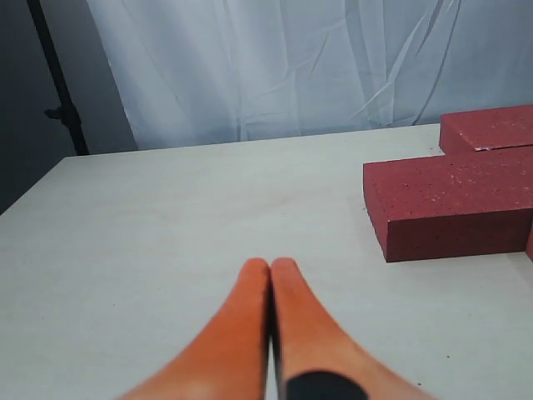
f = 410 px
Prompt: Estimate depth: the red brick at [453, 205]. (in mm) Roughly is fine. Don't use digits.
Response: three hundred eighty-nine millimetres

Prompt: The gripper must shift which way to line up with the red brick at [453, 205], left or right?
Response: right

